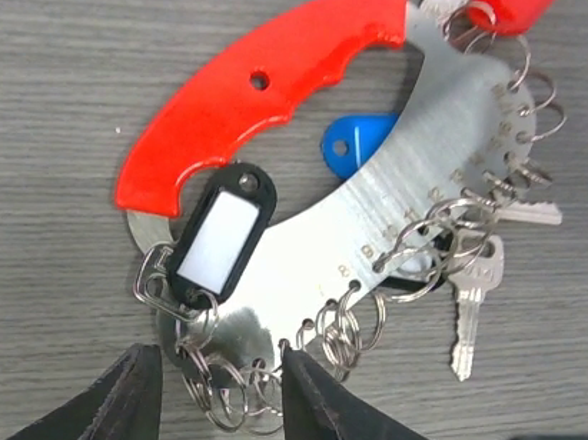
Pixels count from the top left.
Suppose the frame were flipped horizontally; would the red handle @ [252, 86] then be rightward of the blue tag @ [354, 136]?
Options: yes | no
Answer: yes
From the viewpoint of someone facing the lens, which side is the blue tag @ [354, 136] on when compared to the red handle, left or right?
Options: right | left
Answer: left
